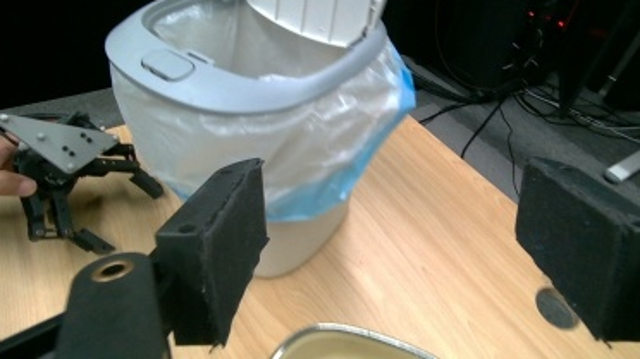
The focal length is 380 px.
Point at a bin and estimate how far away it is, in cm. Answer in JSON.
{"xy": [253, 93], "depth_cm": 23.9}
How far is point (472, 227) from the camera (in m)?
0.488
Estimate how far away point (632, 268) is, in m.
0.065
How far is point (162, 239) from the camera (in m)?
0.064
